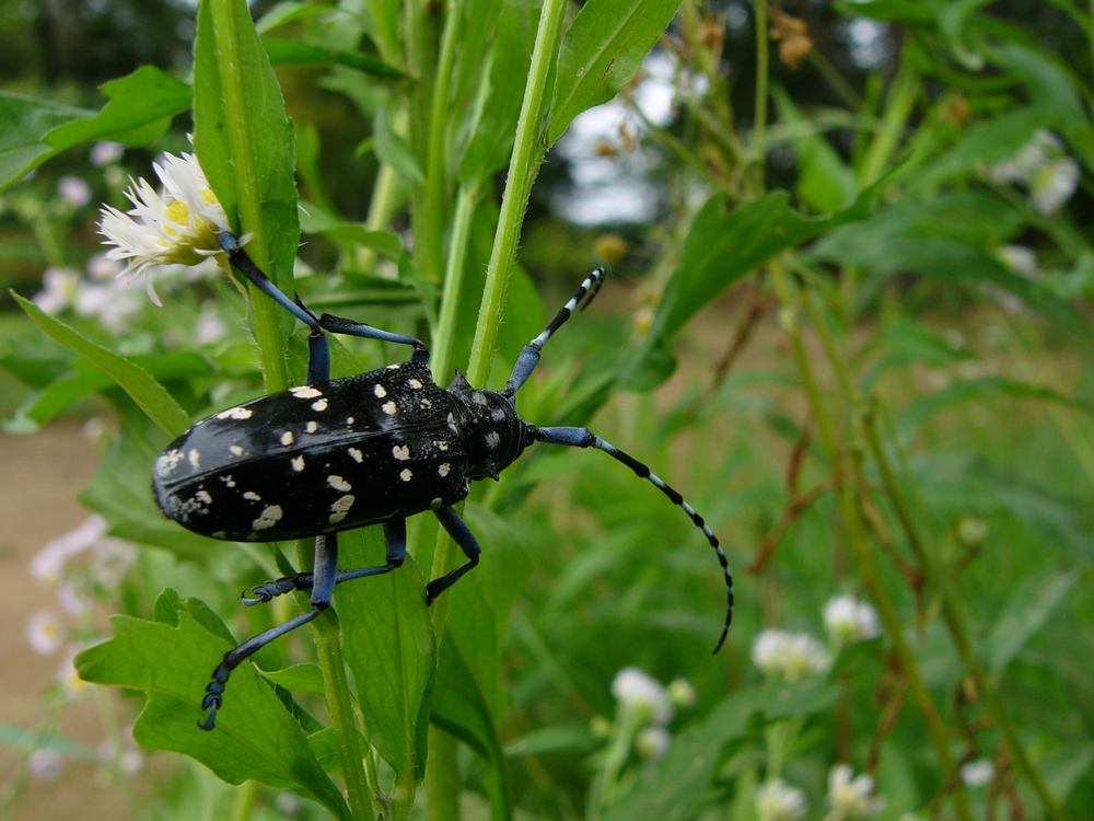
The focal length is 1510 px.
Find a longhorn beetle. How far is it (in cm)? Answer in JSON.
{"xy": [358, 460], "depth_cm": 12.5}
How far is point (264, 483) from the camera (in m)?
0.12
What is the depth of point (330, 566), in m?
0.11
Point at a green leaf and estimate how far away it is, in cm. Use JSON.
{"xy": [387, 650], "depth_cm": 11.2}
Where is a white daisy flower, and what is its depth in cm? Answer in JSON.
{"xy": [165, 221], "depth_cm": 11.7}
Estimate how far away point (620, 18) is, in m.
0.11
